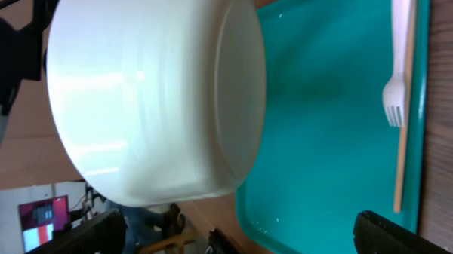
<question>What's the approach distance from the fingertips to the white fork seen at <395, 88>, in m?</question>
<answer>Approximately 0.185 m.</answer>
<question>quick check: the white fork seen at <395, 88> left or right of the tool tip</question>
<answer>Right.</answer>
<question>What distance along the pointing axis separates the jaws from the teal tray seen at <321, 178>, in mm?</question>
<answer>Approximately 222 mm.</answer>
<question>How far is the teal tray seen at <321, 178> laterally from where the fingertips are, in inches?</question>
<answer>Right: 4.5 in.</answer>
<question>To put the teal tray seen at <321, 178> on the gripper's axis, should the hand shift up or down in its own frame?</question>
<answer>Down.</answer>
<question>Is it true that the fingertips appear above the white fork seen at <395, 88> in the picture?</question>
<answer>No.</answer>
